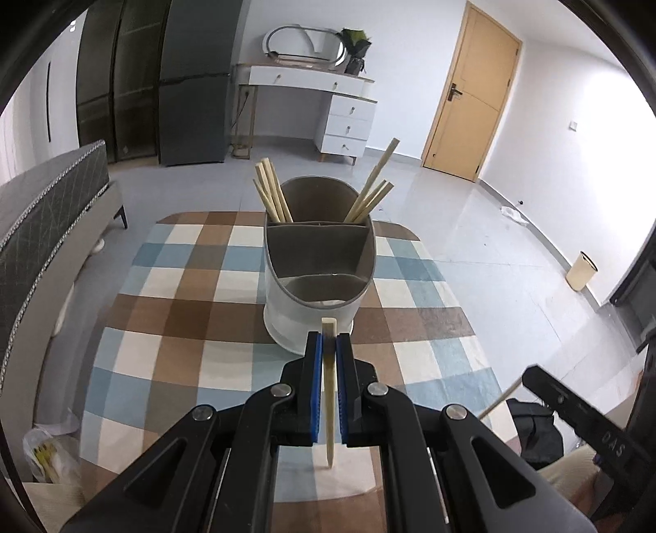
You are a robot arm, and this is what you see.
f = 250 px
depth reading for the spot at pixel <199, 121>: 1246 millimetres.
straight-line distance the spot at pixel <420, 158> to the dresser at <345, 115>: 1222 millimetres.
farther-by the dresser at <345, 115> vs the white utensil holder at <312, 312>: 1268 millimetres.
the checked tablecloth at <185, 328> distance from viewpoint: 289 millimetres.
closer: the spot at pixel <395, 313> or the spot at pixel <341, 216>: The spot at pixel <341, 216>.
